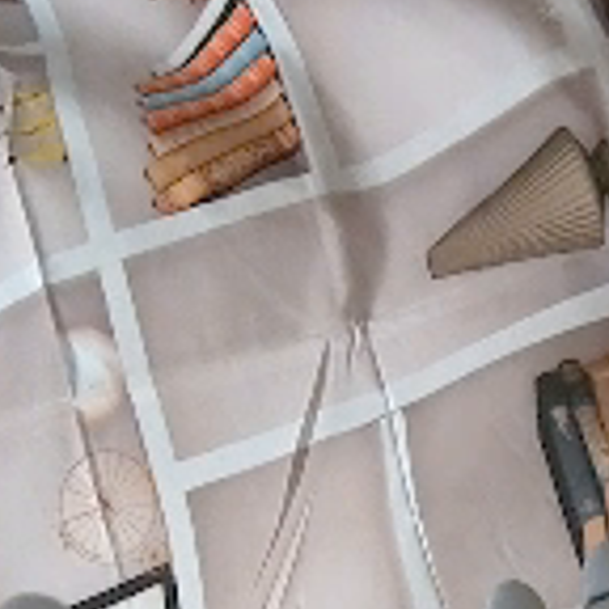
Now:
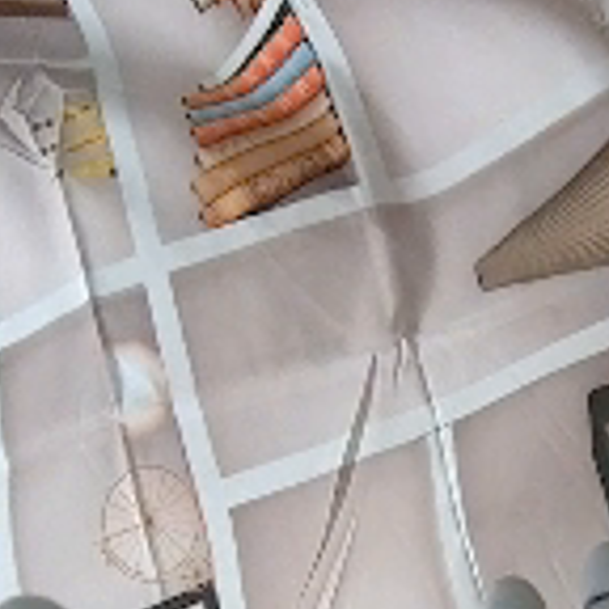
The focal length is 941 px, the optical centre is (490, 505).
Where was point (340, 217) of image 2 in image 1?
[293, 205]
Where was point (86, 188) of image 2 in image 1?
[39, 174]
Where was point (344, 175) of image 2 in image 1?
[297, 163]
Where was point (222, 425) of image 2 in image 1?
[177, 409]
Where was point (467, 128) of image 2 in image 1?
[416, 118]
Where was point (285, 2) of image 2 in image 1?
out of view
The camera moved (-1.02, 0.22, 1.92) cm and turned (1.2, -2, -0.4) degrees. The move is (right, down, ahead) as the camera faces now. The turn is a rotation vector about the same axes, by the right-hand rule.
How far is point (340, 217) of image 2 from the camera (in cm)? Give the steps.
Same point in image 1: (293, 205)
Lens distortion: small, but non-square pixels can throw off triangulation
Depth by eye ≈ 61.8 cm
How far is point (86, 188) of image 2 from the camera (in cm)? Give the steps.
Same point in image 1: (39, 174)
Lens distortion: small, but non-square pixels can throw off triangulation
Depth by eye ≈ 63.5 cm
